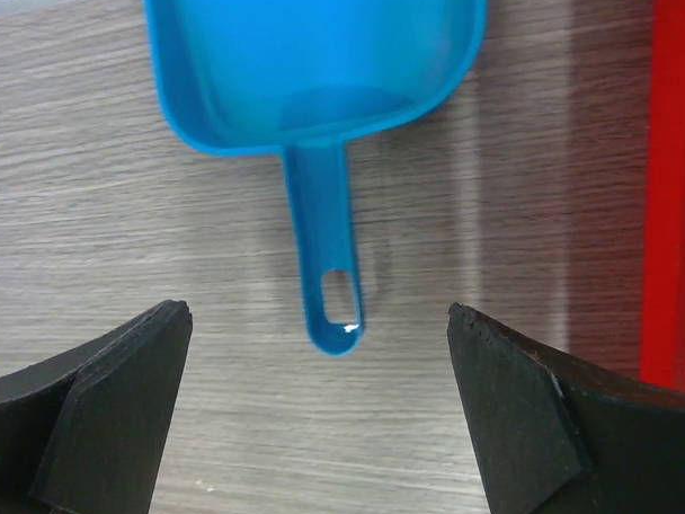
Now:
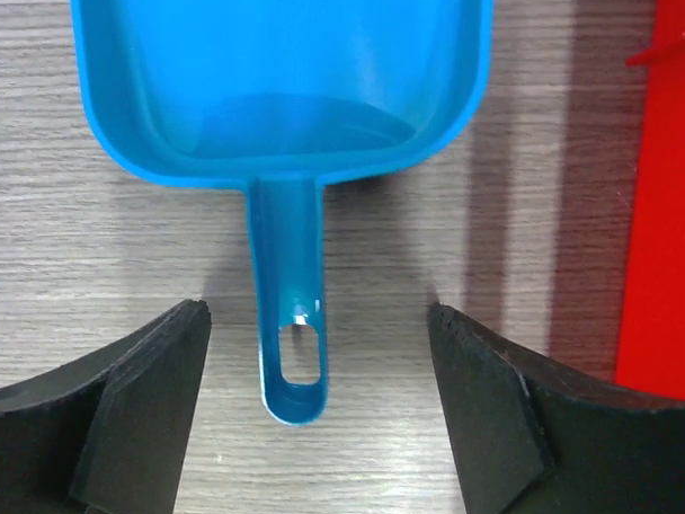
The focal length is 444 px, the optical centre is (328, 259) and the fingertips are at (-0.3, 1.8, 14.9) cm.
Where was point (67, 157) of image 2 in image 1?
[153, 146]
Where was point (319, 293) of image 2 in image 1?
[350, 245]
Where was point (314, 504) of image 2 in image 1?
[366, 439]
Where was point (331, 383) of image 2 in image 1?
[373, 327]
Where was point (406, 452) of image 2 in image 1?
[447, 393]
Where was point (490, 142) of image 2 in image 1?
[508, 92]
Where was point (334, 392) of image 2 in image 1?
[377, 336]
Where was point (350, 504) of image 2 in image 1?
[398, 441]
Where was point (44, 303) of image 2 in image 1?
[142, 266]
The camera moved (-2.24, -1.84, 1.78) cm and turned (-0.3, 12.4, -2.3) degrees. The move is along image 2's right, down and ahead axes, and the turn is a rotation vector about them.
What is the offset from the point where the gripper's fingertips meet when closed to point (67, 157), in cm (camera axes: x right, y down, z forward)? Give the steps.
Match in image 1: (153, 146)
Lens distortion: small
Without the rotation = (153, 146) rotated by (0.3, -12.4, 2.3) degrees = (35, 120)
Parallax in y = 120 - 157 = -37 px
Pixels from centre = 120 - 259 = -139 px
Depth = (focal length · move down - pixels from centre · move ahead) / parallax = (444 · (-1.84) - (-139) · 1.78) / (-37) = (-816.96 - (-247.42)) / (-37) = -569.54 / (-37) = 15.4 cm
Right of the camera ≈ -9.2 cm
Down from the camera ≈ -3.6 cm
Offset = (right, down, depth) - fingertips = (-9.2, -3.6, 15.4) - (-0.3, 1.8, 14.9) = (-8.9, -5.4, 0.5) cm
If I closed now, would that point be between the fingertips? no
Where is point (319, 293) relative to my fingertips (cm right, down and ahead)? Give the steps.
Match in image 1: (350, 245)
Lens distortion: small
Without the rotation = (350, 245) rotated by (0.3, -12.4, 2.3) degrees = (254, 241)
Parallax in x = 254 - 319 = -65 px
Pixels from centre = 254 - 328 = -74 px
Depth = (focal length · move right - pixels from centre · move ahead) / parallax = (444 · (-2.24) - (-74) · 1.78) / (-65) = (-994.56 - (-131.72)) / (-65) = -862.84 / (-65) = 13.3 cm
Right of the camera = (x - centre x) · depth / focal length = (319 - 328) · 13.3 / 444 = -0.3 cm
Down from the camera = (y - centre y) · depth / focal length = (293 - 259) · 13.3 / 444 = 1.0 cm
Offset = (right, down, depth) - fingertips = (-0.3, 1.0, 13.3) - (-0.3, 1.8, 14.9) = (0.0, -0.8, -1.6) cm
If I closed now, would that point be between the fingertips? maybe
